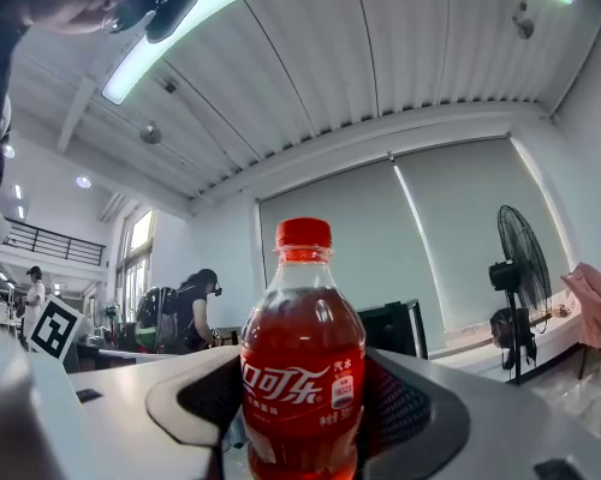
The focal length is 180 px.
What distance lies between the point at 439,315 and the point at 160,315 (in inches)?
87.43

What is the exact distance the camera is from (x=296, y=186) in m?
2.291

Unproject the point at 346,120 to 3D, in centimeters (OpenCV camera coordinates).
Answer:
(51.5, -138.1, 187.0)

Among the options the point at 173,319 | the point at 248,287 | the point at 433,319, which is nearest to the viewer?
the point at 173,319

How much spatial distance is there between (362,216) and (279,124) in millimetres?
1352

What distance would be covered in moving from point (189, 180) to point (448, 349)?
3.622m

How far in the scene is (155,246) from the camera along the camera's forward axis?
9.833 feet

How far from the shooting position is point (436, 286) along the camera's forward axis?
1397mm

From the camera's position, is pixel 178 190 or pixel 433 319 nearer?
pixel 433 319

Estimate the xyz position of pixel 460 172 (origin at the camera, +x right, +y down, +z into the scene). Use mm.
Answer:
(1784, -811, 1583)

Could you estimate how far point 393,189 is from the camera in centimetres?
183.2

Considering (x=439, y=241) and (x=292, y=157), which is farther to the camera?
(x=292, y=157)

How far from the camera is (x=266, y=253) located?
2.184 m

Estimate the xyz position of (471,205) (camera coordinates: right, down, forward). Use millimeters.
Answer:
(1776, -404, 1455)

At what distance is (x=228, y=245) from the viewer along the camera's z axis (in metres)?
2.188

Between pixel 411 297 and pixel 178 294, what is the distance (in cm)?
195.7

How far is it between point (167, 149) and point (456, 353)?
11.932 feet

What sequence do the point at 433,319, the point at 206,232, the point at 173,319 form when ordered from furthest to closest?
the point at 206,232, the point at 433,319, the point at 173,319

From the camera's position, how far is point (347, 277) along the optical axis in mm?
1739

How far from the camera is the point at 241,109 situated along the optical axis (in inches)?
62.46

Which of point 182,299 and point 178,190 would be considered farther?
point 178,190

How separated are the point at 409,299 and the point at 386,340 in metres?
0.936

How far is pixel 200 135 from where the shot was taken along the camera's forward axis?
174.1cm
